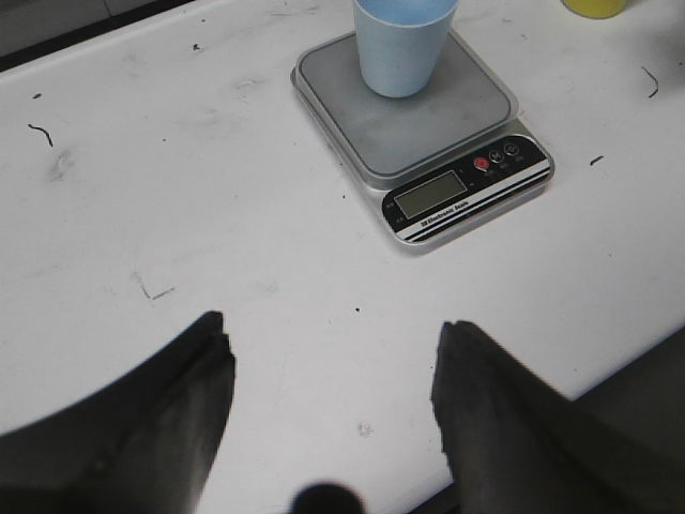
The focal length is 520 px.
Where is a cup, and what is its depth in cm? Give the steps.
Position in the image: (400, 32)
Endpoints: (358, 48), (441, 48)
Apparent span = 441 - 358 = 83 px
Physical span ≈ 6.1 cm
Depth = focal length × physical span / apparent span = 520 × 6.1 / 83 = 38.2 cm
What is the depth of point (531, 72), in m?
0.487
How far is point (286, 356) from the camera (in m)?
0.366
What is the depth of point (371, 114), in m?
0.417
